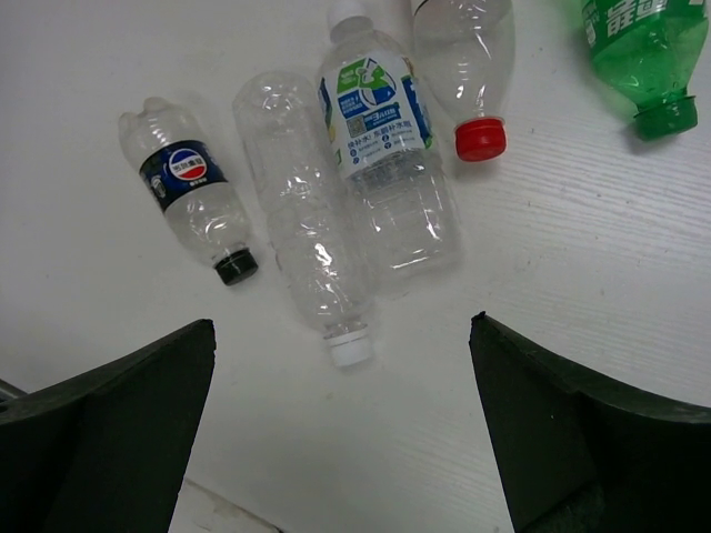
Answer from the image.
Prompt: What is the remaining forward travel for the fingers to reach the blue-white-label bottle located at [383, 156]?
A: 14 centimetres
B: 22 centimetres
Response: A

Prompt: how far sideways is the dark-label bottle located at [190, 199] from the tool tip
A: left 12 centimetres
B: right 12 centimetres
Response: A

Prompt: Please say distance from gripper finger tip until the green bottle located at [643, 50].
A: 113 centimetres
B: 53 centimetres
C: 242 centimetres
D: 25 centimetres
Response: D

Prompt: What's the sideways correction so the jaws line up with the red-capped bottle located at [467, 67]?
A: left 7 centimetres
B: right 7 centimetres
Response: B

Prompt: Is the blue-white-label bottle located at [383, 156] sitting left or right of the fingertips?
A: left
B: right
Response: B

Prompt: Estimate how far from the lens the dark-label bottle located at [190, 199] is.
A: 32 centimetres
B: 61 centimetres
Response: A

